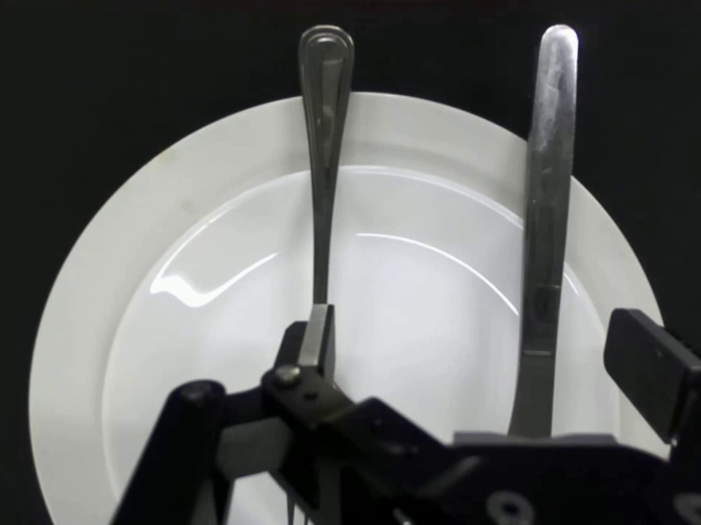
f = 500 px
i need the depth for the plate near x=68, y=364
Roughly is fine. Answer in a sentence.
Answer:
I'd estimate 193 mm.
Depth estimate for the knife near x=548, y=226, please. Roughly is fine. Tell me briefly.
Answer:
Roughly 175 mm.
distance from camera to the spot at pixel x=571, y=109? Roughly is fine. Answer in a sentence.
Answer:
It's about 169 mm away.
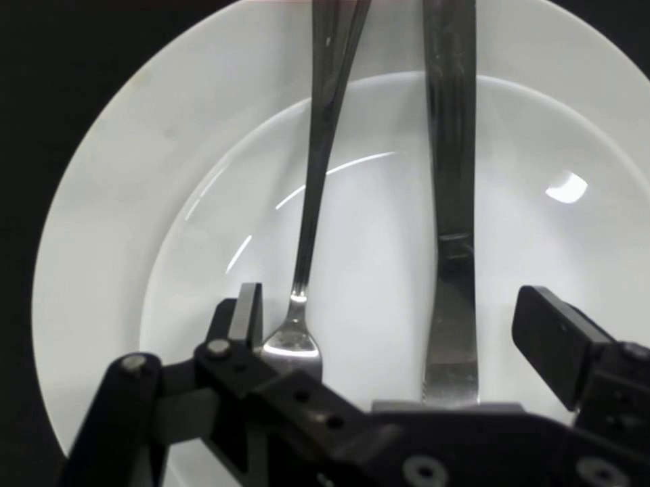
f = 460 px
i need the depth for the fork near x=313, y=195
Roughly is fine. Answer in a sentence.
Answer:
I'd estimate 163 mm.
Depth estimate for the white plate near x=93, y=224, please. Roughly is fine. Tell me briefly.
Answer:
Roughly 148 mm.
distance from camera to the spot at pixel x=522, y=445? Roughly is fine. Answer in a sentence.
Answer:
It's about 83 mm away.
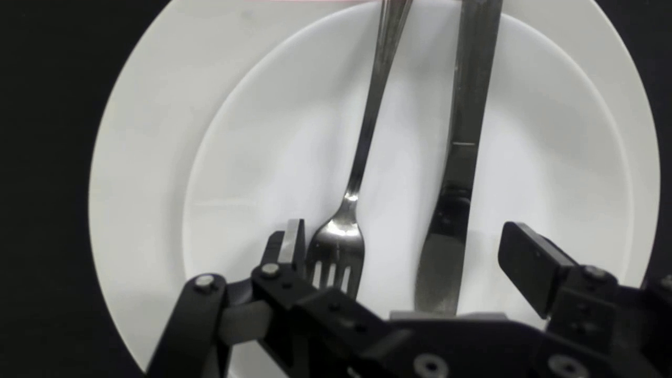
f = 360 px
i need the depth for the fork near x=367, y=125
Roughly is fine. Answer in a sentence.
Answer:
I'd estimate 155 mm.
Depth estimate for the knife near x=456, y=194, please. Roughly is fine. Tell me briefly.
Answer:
Roughly 160 mm.
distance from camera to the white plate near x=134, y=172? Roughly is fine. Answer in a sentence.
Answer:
It's about 139 mm away.
